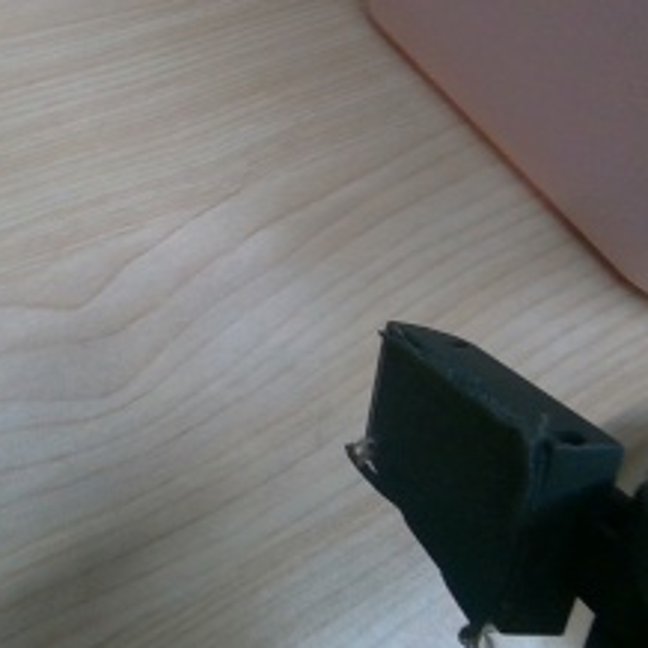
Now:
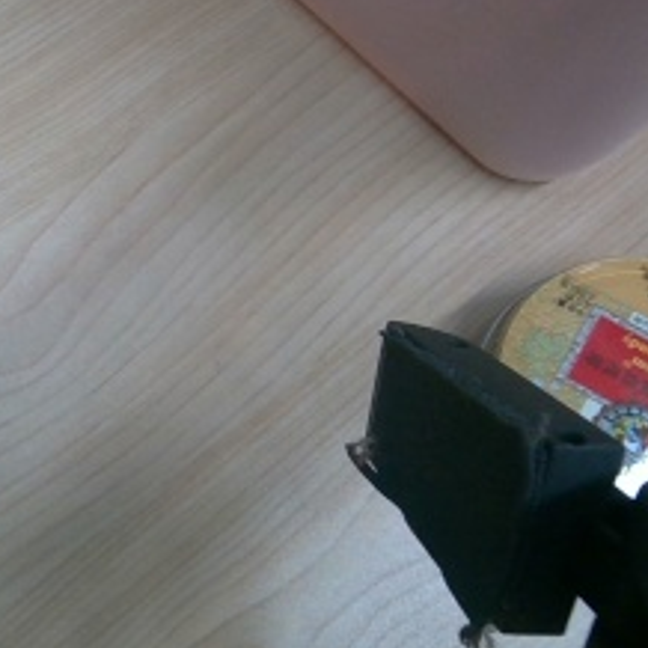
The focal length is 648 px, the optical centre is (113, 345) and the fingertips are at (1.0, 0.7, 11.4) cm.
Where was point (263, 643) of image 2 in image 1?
out of view
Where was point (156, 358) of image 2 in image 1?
[248, 416]
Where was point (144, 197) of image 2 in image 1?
[255, 243]
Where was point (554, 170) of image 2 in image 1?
out of view
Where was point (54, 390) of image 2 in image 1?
[125, 430]
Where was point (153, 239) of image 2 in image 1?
[260, 287]
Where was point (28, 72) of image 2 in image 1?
[147, 98]
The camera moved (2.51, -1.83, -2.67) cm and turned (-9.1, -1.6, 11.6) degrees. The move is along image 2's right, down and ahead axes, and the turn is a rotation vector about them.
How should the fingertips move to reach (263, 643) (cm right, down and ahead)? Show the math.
In image 1: out of view, so can't triangulate
Depth by eye ≈ 15.9 cm
Right of the camera = (x − centre x) × depth ÷ focal length = (263 − 113) × 15.9 ÷ 648 = 3.7 cm
Down from the camera = (y − centre y) × depth ÷ focal length = (643 − 345) × 15.9 ÷ 648 = 7.3 cm
From the fingertips = (right, down, depth) − fingertips = (3.7, 7.3, 15.9) − (1.0, 0.7, 11.4) = (2.7, 6.6, 4.5) cm
Between the fingers? no
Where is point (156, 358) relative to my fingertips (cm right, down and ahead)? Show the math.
In image 1: (248, 416)
Lens distortion: small
Without the rotation = (248, 416) rotated by (9.1, 1.6, -11.6) degrees = (268, 283)
Shift in x = 268 − 156 = 112 px
Pixels from centre = 268 − 113 = 155 px
Depth = (focal length × move right − pixels from centre × move ahead) ÷ shift = (648 × 2.51 − 155 × (-2.67)) ÷ 112 = (1626.48 − (-413.85)) ÷ 112 = 2040.33 ÷ 112 = 18.2 cm
Right of the camera = (x − centre x) × depth ÷ focal length = (156 − 113) × 18.2 ÷ 648 = 1.2 cm
Down from the camera = (y − centre y) × depth ÷ focal length = (358 − 345) × 18.2 ÷ 648 = 0.4 cm
From the fingertips = (right, down, depth) − fingertips = (1.2, 0.4, 18.2) − (1.0, 0.7, 11.4) = (0.2, -0.3, 6.8) cm
Between the fingers? no
